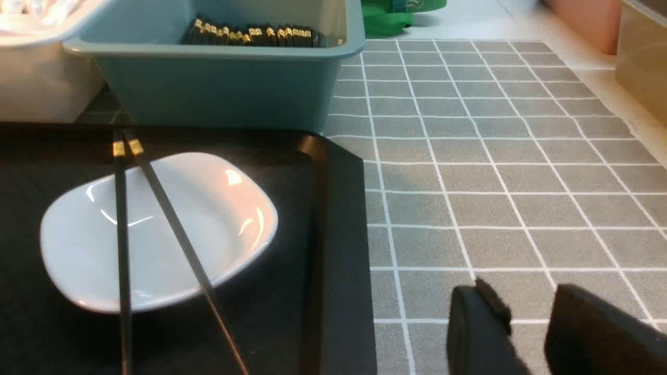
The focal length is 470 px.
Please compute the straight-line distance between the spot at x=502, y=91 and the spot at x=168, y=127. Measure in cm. 33.7
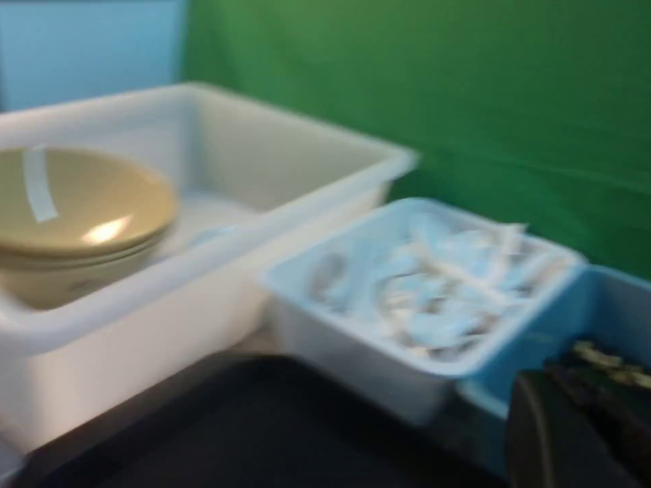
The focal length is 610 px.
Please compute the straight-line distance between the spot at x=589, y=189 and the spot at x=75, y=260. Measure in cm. 52.1
